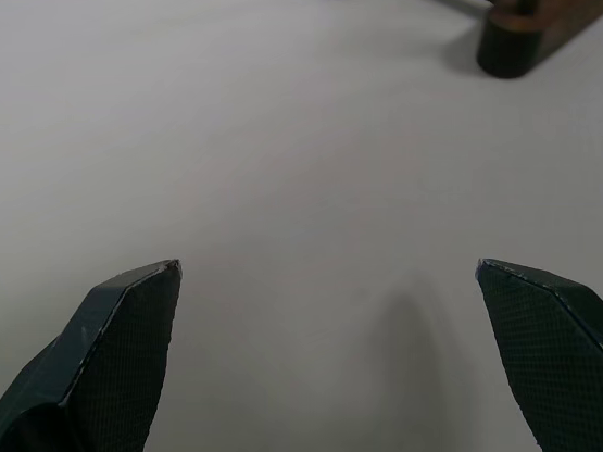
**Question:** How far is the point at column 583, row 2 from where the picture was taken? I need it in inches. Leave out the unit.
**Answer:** 6.1

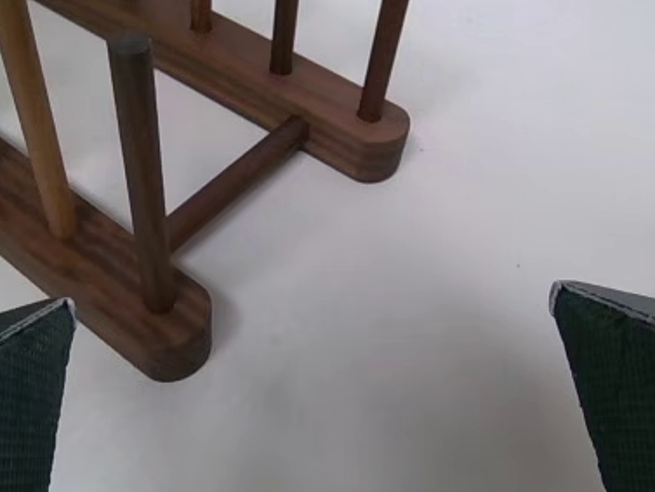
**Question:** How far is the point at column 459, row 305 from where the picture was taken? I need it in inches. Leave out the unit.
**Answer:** 8.4

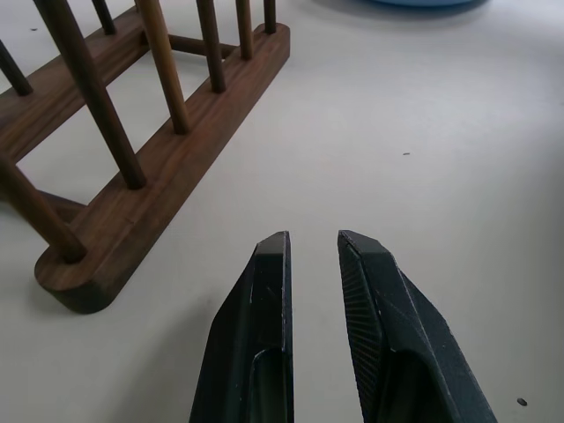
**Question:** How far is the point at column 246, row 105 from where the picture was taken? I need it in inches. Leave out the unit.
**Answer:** 7.9

